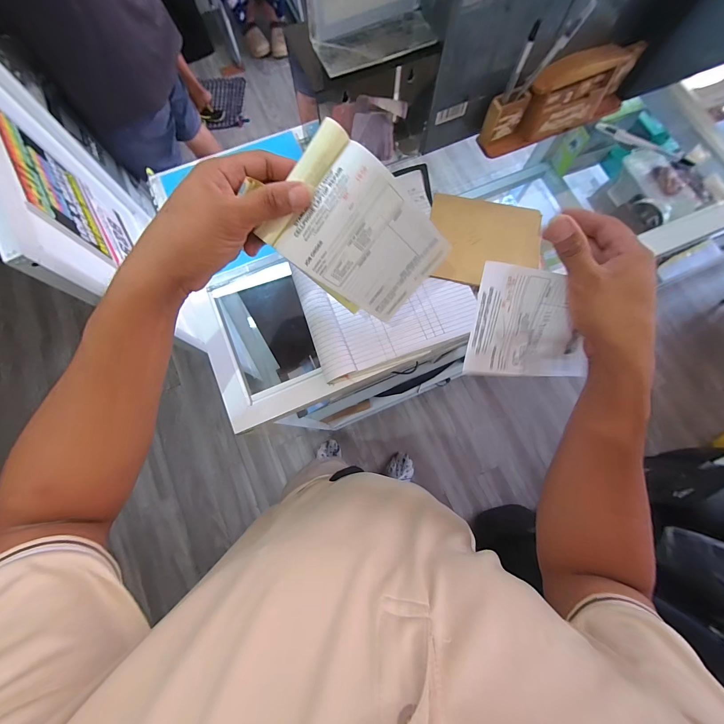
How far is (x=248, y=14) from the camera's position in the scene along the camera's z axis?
1.53 meters

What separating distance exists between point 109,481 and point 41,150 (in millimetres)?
794

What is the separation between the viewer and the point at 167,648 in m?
0.17

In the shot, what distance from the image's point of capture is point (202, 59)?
176.2 cm

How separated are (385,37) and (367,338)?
32.6cm

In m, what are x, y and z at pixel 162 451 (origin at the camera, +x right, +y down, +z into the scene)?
(-0.875, 0.390, 1.360)

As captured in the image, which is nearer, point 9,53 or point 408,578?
point 408,578

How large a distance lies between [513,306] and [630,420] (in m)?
0.14

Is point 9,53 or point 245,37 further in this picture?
point 245,37

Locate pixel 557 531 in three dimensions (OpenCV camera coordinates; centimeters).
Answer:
(20.6, 17.9, 32.7)

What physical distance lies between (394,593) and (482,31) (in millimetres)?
549

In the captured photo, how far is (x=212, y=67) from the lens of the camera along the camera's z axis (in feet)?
5.77

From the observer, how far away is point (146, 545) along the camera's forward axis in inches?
47.77

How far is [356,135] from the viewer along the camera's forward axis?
0.41 meters

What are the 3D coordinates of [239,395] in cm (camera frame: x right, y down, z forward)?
(-15.3, 4.3, 38.9)

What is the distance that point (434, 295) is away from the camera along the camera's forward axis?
0.41m

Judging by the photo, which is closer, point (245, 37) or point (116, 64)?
point (116, 64)

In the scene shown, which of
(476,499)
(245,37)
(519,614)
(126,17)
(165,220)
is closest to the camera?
(519,614)

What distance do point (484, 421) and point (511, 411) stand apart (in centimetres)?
12.8

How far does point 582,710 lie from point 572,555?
0.612ft

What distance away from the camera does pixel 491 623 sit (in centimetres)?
18.7

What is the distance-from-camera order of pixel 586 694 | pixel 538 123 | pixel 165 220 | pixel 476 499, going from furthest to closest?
pixel 476 499
pixel 538 123
pixel 165 220
pixel 586 694

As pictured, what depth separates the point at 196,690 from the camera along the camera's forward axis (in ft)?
0.48
